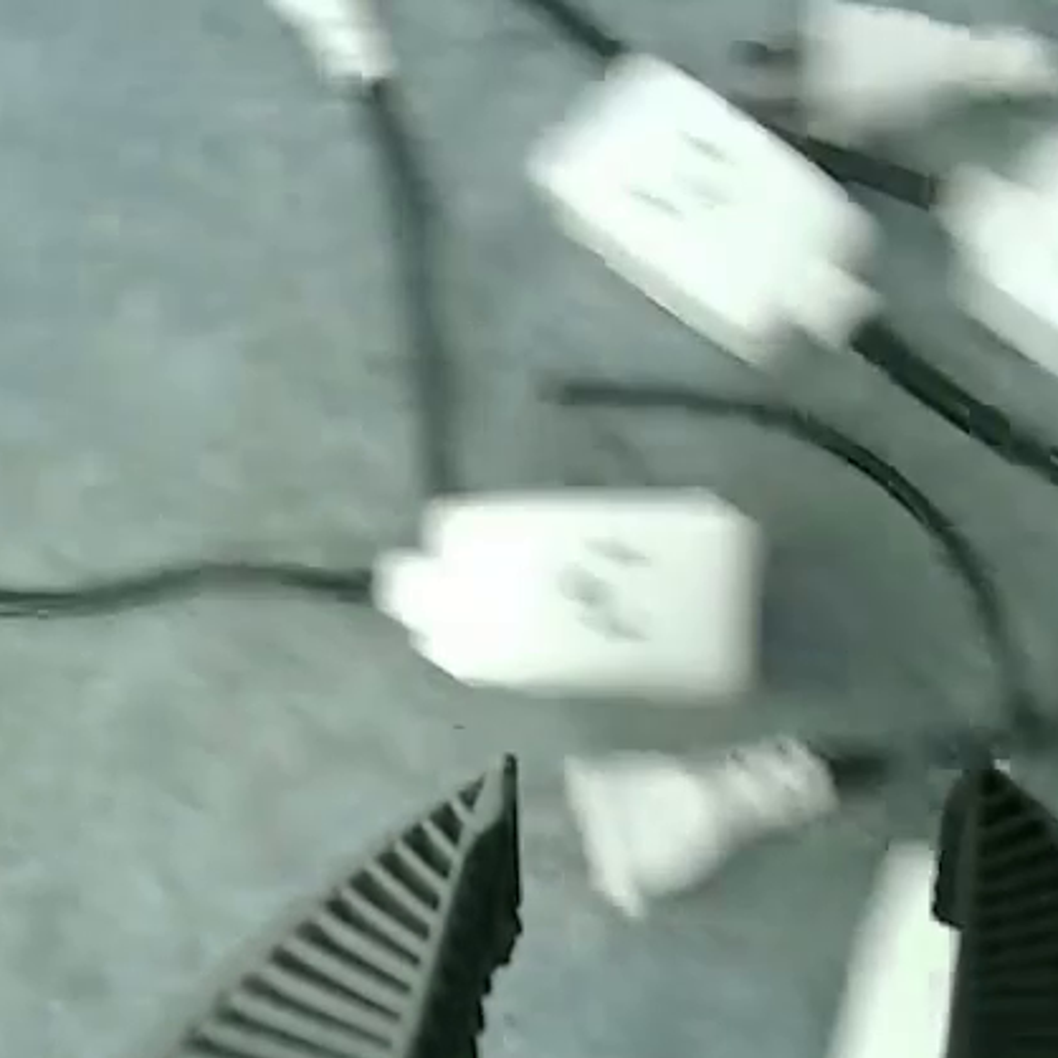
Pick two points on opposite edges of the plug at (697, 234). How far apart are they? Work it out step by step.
Real span ~ 3.1 cm
Opposite edges: (651, 297), (772, 135)
Span in pixels = sqrt((772 - 651)**2 + (297 - 135)**2) = 202 px
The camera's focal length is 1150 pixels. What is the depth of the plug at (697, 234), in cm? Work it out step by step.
Depth = focal length * real span / span in pixels = 1150 * 3.1 / 202 = 17.6 cm
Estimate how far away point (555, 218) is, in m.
0.197
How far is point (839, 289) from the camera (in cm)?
18.1
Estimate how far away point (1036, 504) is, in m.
0.177
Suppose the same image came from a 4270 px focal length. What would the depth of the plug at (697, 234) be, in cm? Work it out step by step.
Depth = focal length * real span / span in pixels = 4270 * 3.1 / 202 = 65.5 cm
